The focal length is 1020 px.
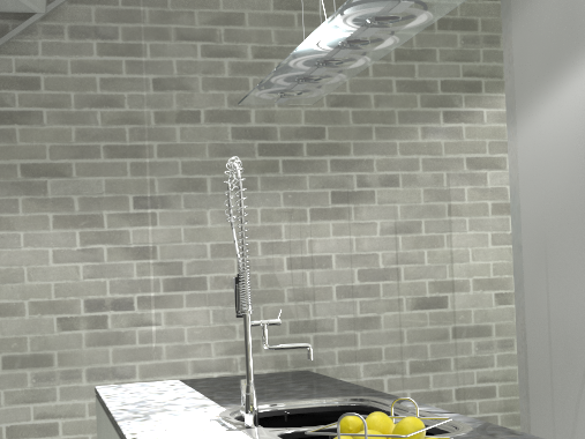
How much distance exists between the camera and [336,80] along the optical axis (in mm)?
3489

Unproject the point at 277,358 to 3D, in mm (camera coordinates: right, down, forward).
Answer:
(-81, 751, 5495)

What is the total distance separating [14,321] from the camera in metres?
5.19

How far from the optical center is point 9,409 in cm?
515

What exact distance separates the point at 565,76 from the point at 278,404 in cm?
189

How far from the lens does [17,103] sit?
207 inches

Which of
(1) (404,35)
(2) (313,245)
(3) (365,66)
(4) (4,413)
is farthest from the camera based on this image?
(2) (313,245)

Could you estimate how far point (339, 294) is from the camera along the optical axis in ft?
18.4

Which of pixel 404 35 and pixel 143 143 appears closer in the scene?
pixel 404 35

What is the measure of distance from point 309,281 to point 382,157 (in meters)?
0.81

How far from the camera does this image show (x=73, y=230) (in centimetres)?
529

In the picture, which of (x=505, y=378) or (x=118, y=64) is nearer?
(x=118, y=64)

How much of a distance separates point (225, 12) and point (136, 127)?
787 millimetres

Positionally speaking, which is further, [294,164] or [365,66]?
[294,164]

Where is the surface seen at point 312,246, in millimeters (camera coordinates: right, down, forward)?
(108, 149, 5583)

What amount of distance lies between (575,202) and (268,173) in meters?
1.93

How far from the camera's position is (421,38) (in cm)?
582

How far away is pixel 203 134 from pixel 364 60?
2394 mm

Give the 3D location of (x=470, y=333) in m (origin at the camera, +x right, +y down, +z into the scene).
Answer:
(1.01, 0.65, 5.77)

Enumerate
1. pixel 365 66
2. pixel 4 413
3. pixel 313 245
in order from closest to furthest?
1. pixel 365 66
2. pixel 4 413
3. pixel 313 245

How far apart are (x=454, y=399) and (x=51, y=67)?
9.22 feet

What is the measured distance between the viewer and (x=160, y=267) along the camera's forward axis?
5381 millimetres

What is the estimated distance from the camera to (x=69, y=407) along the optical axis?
205 inches
